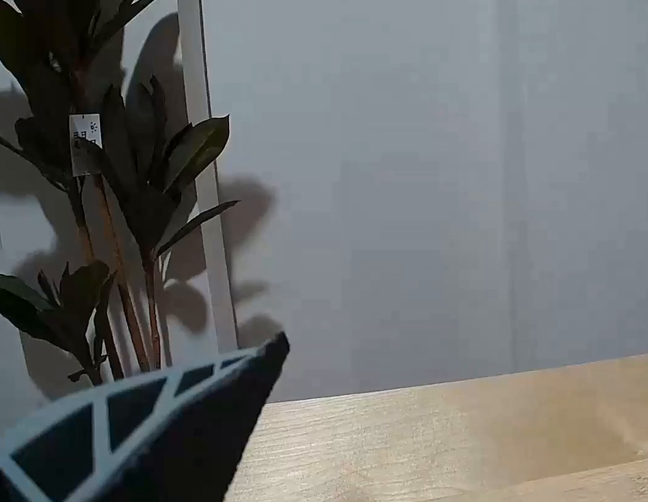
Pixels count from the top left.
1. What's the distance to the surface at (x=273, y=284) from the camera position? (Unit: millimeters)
Its depth is about 1770 mm.
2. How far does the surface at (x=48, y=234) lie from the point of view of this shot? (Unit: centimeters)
I'd estimate 156.7 cm.
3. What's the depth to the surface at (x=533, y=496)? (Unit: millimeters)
About 376 mm.
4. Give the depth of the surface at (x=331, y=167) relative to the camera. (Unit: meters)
It's roughly 1.681 m from the lens.
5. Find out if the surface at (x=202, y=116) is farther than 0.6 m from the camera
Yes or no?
Yes.
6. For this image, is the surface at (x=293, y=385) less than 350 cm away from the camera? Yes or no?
Yes.
